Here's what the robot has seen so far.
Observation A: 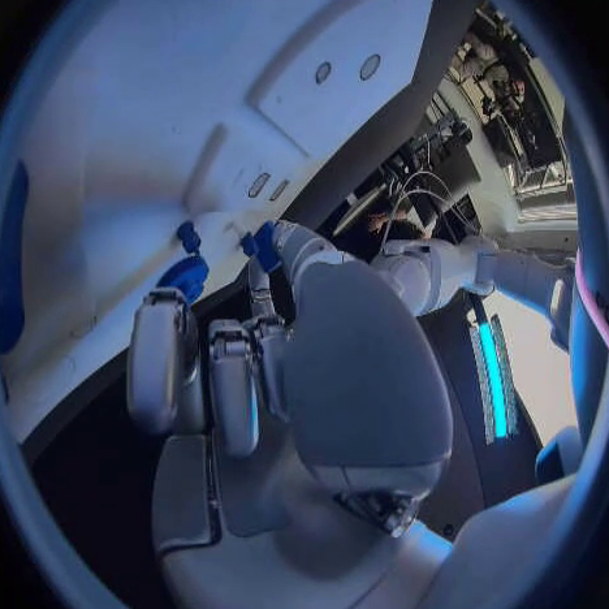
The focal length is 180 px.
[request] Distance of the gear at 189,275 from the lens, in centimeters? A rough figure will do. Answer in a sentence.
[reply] Along the camera's viewing axis, the gear at 189,275 is 14cm out.
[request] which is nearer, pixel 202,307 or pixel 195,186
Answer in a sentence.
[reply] Between pixel 202,307 and pixel 195,186, the lens is nearest to pixel 195,186.
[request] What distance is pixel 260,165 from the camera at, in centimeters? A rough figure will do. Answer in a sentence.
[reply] The distance between the lens and pixel 260,165 is 12cm.
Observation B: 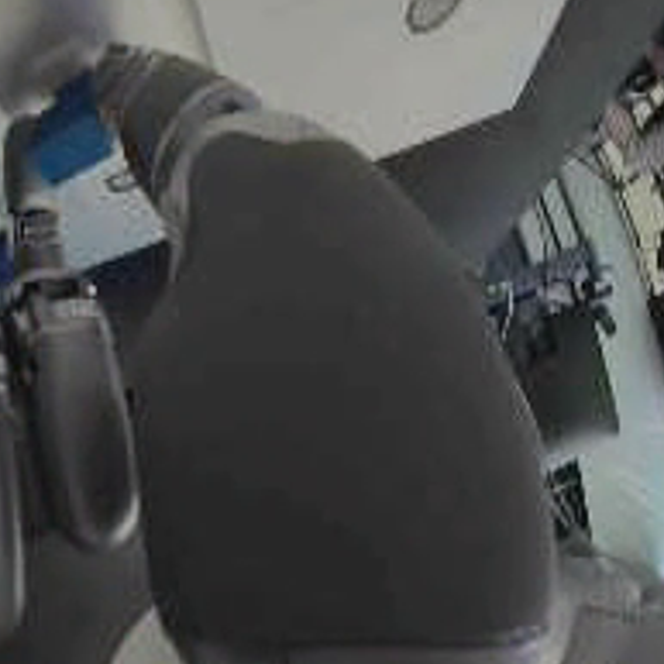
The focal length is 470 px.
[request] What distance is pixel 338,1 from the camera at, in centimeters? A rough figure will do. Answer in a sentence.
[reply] From where the picture was taken, pixel 338,1 is about 13cm away.
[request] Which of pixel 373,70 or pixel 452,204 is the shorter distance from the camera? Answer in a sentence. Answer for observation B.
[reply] Of pixel 373,70 and pixel 452,204, the camera is closer to pixel 373,70.
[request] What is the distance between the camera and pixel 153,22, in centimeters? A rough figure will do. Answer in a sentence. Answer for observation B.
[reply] The depth of pixel 153,22 is 11cm.
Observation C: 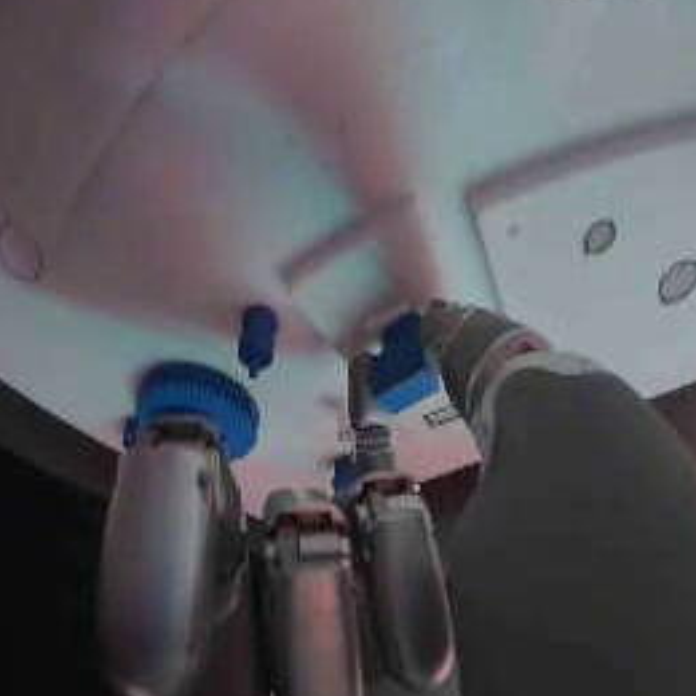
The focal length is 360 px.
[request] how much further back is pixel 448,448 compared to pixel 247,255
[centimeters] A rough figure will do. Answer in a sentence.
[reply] The depth of pixel 448,448 exceeds that of pixel 247,255 by 8cm.
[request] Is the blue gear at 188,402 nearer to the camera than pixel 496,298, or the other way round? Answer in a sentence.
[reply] Depth-wise, of pixel 496,298 and the blue gear at 188,402, the nearer is pixel 496,298.
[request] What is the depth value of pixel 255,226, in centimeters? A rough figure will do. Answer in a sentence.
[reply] From the lens, pixel 255,226 is about 12cm away.
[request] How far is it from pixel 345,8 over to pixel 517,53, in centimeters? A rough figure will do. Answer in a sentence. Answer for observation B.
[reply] The direct distance between pixel 345,8 and pixel 517,53 works out to 12cm.
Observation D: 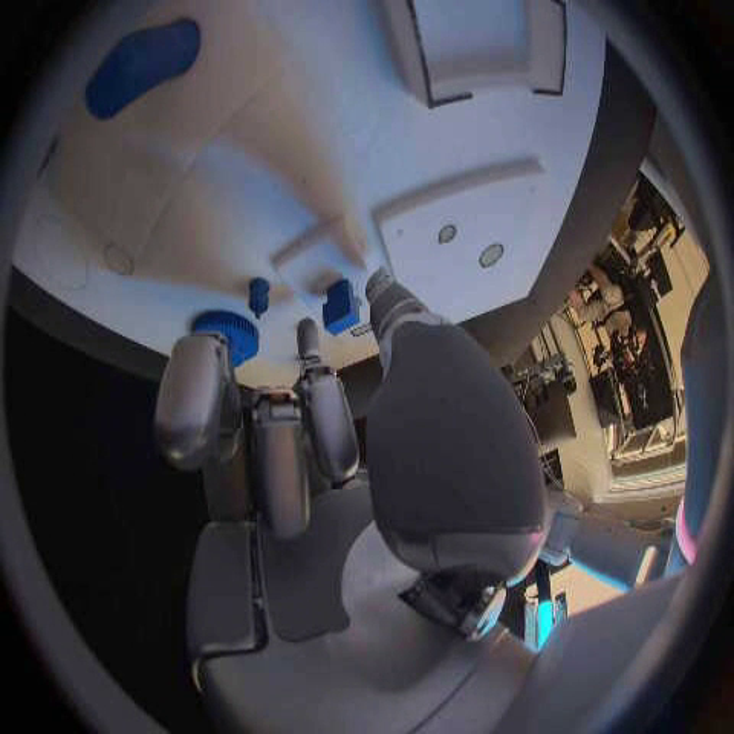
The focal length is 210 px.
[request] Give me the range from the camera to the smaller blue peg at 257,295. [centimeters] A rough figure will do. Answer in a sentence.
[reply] The distance from the camera to the smaller blue peg at 257,295 is 12cm.
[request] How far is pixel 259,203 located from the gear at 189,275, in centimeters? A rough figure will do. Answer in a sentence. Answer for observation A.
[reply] Pixel 259,203 and the gear at 189,275 sit about 9cm from each other.
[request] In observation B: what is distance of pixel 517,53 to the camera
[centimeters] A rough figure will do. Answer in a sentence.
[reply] As far as I can tell, pixel 517,53 is 21cm from the camera.
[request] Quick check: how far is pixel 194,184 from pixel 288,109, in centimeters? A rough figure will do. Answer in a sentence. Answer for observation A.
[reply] The vector from pixel 194,184 to pixel 288,109 has a length of 7cm.
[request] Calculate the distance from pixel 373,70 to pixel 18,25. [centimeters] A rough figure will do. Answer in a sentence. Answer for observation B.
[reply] Between pixel 373,70 and pixel 18,25, the distance is 13cm.
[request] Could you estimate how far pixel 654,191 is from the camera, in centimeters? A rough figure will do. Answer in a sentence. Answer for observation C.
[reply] Pixel 654,191 lies at roughly 9cm from the camera.
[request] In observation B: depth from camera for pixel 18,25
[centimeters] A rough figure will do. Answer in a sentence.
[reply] The estimated depth of pixel 18,25 from the camera is 9cm.
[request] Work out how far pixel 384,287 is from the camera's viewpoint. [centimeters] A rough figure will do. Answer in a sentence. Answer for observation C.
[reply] The range from the camera to pixel 384,287 is 13cm.
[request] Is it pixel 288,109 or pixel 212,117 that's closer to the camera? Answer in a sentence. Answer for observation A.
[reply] Checking pixel 288,109 against pixel 212,117, the one with less depth is pixel 212,117.
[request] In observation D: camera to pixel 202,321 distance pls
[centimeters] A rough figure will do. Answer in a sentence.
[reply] Pixel 202,321 lies at roughly 13cm from the camera.
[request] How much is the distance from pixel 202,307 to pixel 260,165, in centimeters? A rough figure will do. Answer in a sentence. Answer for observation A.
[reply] The distance of pixel 202,307 from pixel 260,165 is about 28cm.
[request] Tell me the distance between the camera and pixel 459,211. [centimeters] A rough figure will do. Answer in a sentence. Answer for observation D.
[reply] Pixel 459,211 has a depth from the camera of 10cm.
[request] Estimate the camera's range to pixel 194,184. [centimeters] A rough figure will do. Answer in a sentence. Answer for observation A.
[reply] The camera sees pixel 194,184 at a depth of 9cm.
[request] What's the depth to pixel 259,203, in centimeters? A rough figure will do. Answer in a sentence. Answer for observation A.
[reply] The scene depth at pixel 259,203 is 16cm.
